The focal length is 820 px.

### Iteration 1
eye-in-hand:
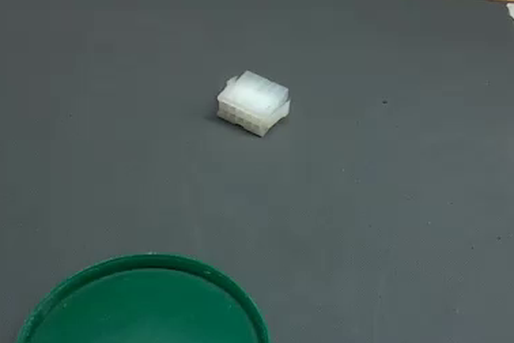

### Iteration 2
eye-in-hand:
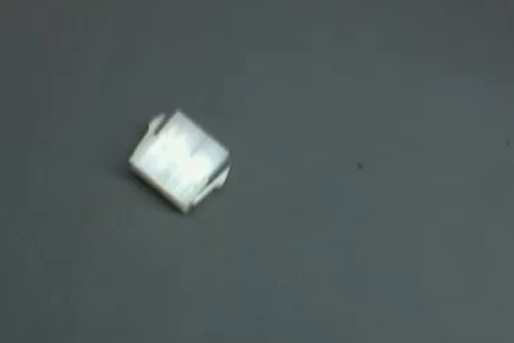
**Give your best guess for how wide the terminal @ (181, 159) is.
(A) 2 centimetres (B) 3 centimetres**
B

